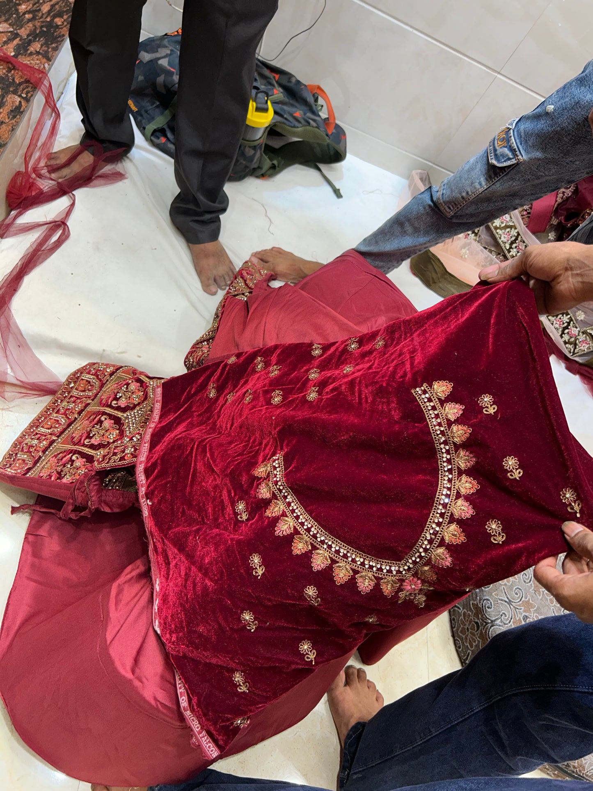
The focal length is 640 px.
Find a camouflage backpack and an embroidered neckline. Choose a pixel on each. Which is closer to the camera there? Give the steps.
Camouflage backpack: pixel (275, 138), depth ≈ 136.0 cm
Embroidered neckline: pixel (429, 530), depth ≈ 64.7 cm
Comparison: 64.7 < 136.0
Closer: embroidered neckline
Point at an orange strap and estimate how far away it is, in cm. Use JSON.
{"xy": [328, 106], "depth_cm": 142.6}
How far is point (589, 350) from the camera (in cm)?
135.3
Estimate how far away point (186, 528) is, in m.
0.750
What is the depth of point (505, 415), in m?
0.639
